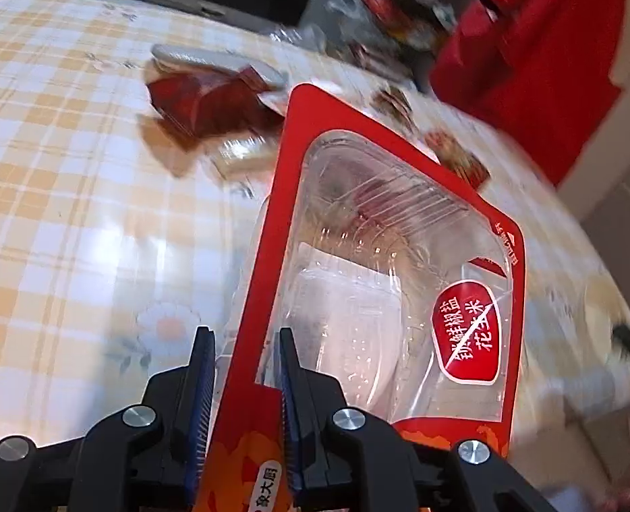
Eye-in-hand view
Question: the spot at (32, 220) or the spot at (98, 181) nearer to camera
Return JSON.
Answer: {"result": "spot at (32, 220)"}

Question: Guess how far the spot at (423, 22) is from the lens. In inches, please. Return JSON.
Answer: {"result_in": 53.3}

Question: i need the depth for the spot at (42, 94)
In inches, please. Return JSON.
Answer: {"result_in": 11.4}

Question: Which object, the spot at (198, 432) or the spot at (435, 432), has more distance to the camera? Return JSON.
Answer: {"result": "spot at (435, 432)"}

